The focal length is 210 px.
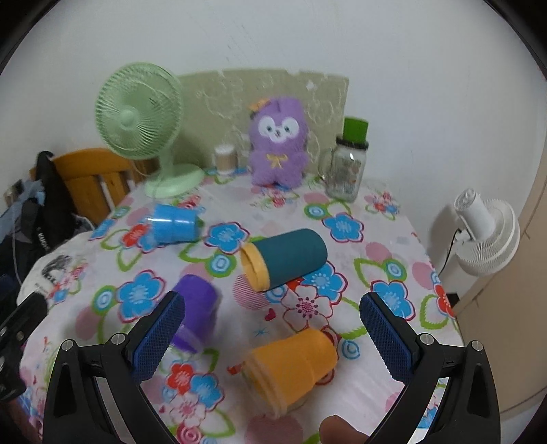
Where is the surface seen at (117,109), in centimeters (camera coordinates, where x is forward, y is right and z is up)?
(27.3, -30.2, 24.2)

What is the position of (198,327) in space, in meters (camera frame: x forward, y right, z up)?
(0.192, -0.075, -0.097)

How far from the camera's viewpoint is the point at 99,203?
65.4 centimetres

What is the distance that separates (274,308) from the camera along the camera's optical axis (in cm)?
25.8

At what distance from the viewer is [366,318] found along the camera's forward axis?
100mm

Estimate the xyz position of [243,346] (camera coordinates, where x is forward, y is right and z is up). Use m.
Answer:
(0.217, -0.033, -0.129)

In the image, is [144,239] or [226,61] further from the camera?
[226,61]

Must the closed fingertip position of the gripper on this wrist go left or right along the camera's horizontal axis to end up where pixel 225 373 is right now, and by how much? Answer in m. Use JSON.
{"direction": "left", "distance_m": 0.052}

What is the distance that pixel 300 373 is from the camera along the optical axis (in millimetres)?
145

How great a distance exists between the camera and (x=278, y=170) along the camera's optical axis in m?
0.463

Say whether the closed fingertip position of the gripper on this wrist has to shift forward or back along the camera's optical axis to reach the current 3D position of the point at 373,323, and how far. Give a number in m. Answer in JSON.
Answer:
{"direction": "back", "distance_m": 0.038}

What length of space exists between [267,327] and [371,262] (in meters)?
0.201

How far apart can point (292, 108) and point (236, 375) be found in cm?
52.2

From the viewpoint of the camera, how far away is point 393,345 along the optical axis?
6.9 centimetres

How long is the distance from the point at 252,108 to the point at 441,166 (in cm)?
61.1

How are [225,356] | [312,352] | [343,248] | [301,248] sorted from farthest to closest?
[343,248] > [301,248] > [225,356] > [312,352]

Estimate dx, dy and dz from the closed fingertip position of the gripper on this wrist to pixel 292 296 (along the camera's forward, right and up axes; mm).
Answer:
(143, 26, -47)

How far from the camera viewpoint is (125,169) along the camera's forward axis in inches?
21.51

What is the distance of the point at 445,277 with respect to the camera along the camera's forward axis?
69.5 cm

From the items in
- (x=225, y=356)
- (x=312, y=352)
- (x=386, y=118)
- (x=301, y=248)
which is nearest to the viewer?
(x=312, y=352)

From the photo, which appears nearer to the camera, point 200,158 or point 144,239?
point 144,239

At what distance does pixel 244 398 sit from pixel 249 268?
0.581ft

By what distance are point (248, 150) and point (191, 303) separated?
460 mm

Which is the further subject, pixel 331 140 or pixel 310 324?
pixel 331 140

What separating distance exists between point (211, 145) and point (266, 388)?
579 mm

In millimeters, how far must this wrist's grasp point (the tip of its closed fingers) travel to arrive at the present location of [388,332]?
74

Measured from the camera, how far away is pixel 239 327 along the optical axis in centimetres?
23.6
